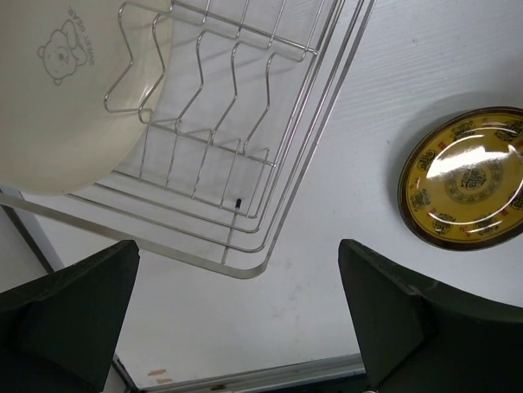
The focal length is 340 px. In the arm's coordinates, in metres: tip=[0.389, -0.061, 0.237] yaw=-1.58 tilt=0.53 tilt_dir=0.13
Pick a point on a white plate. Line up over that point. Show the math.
White plate: at (49, 54)
Spot straight below the gripper: (261, 150)
Offset right in the image: about -0.130 m
Offset up in the image: about 0.086 m
Image right, in the arm's axes = (cos(yaw), sin(yaw)) = (cos(-1.58), sin(-1.58)) = (-0.009, -1.000)
Image up, in the arm's axes = (-sin(yaw), cos(yaw)) = (1.000, -0.009)
Move = offset right * image right + offset up * image up = -0.130 * (-0.009, -1.000) + 0.086 * (1.000, -0.009) = (0.087, 0.129) m
Target = tip + move = (0.389, -0.061) + (0.087, 0.129) = (0.476, 0.068) m
Length of the move = sqrt(0.087^2 + 0.129^2) = 0.156 m
Already lined up (within 0.02 m)? 0.156 >= 0.02, so no
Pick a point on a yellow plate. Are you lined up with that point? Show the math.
Yellow plate: at (460, 196)
Spot straight below the gripper: (261, 150)
Offset right in the image: about 0.206 m
Offset up in the image: about -0.045 m
Image right, in the arm's axes = (cos(yaw), sin(yaw)) = (cos(-1.58), sin(-1.58)) = (-0.009, -1.000)
Image up, in the arm's axes = (-sin(yaw), cos(yaw)) = (1.000, -0.009)
Move = offset right * image right + offset up * image up = 0.206 * (-0.009, -1.000) + (-0.045) * (1.000, -0.009) = (-0.047, -0.206) m
Target = tip + move = (0.389, -0.061) + (-0.047, -0.206) = (0.342, -0.267) m
Length of the move = sqrt((-0.047)^2 + (-0.206)^2) = 0.211 m
Lined up (within 0.02 m)? 0.211 >= 0.02, so no
